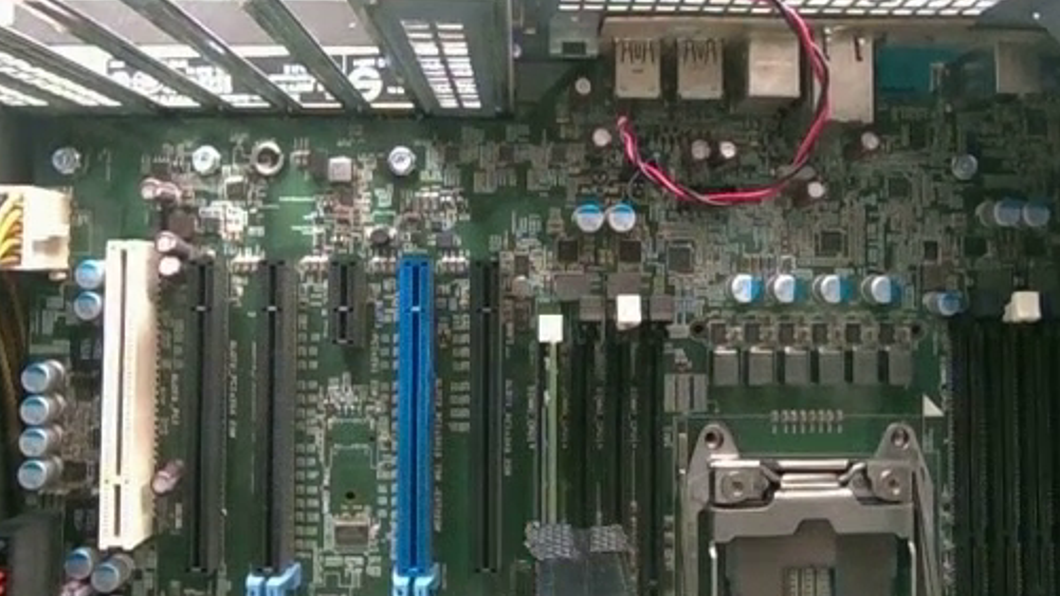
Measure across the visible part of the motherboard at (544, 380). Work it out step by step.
Real size ≈ 28.2 cm
Edge pixels: (35, 408), (996, 357)
Apparent size = √((996 - 35)² + (408 - 357)²) = 962 px
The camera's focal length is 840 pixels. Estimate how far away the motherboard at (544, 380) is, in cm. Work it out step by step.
Depth = focal length × real size / apparent size = 840 × 28.2 / 962 = 24.6 cm
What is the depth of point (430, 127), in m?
0.251
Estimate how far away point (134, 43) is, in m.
0.180
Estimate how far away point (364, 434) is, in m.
0.246
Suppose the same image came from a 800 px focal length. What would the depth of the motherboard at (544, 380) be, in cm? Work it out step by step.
Depth = focal length × real size / apparent size = 800 × 28.2 / 962 = 23.5 cm
